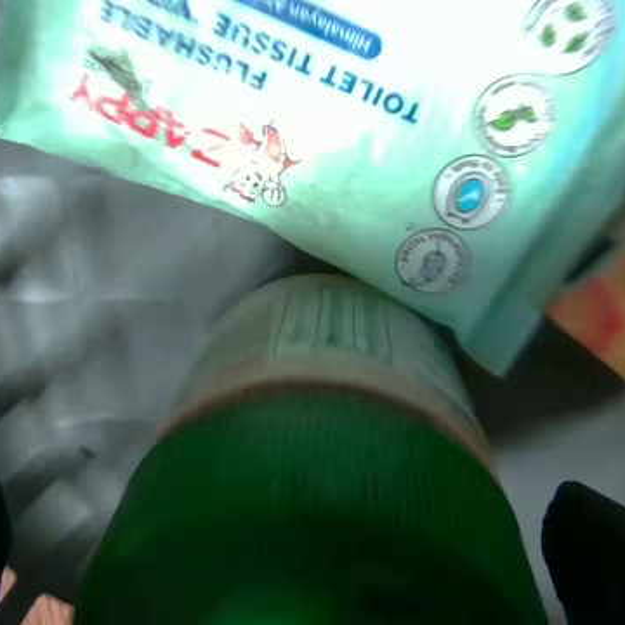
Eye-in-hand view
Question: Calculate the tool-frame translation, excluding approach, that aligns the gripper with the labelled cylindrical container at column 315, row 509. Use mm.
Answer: 6 right, 26 up

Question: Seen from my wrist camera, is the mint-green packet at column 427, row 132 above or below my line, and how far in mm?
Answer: 56 up

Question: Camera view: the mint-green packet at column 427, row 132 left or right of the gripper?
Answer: right

